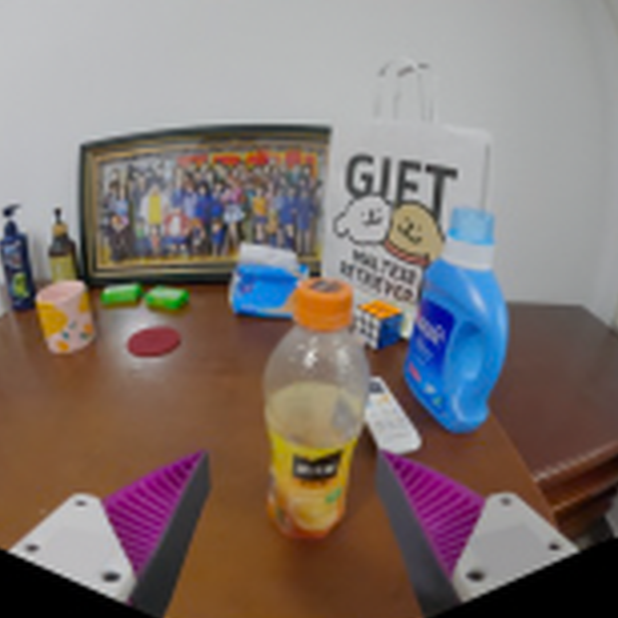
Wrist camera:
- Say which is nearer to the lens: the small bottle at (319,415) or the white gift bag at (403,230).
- the small bottle
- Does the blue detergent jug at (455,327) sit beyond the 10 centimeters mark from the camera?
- yes
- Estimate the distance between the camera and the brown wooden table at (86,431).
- around 33.4 centimeters
